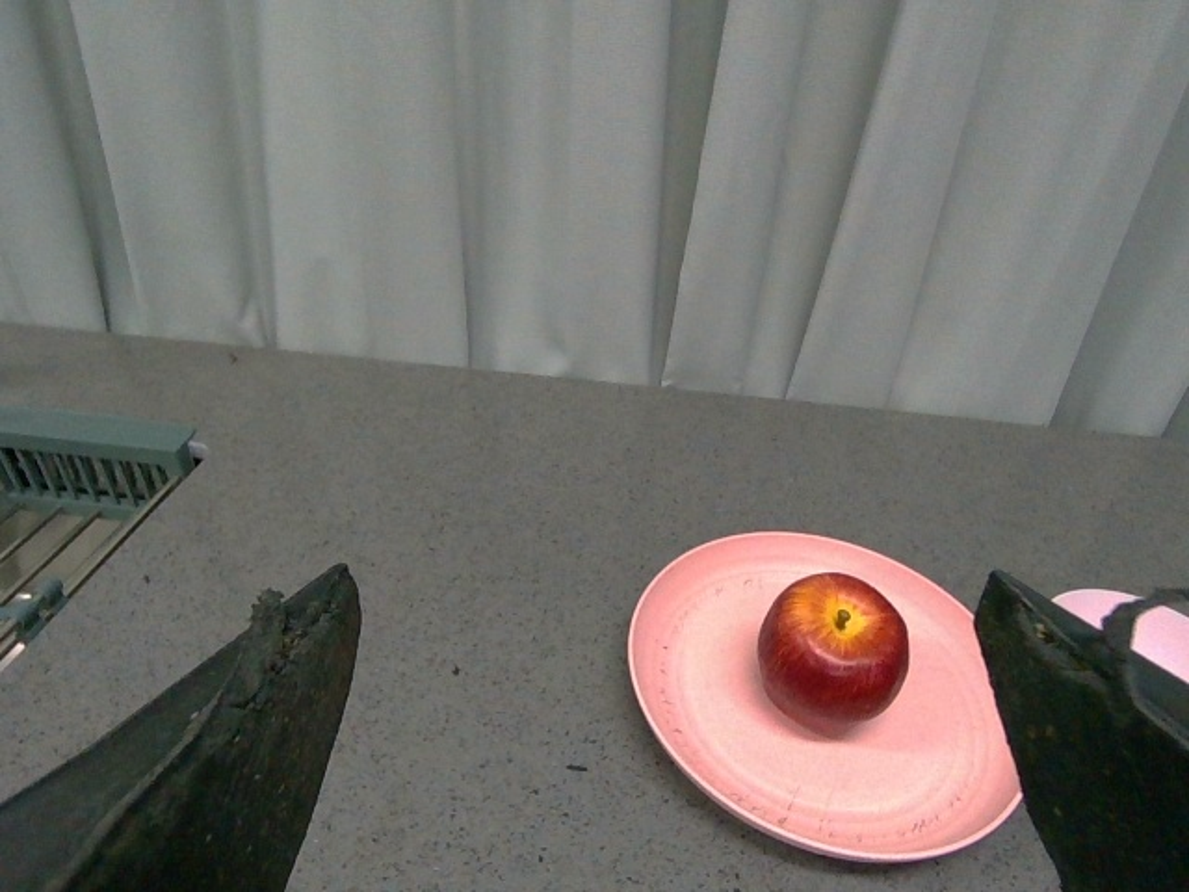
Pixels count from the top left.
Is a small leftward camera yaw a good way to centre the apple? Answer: no
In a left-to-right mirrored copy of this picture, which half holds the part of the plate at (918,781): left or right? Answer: left
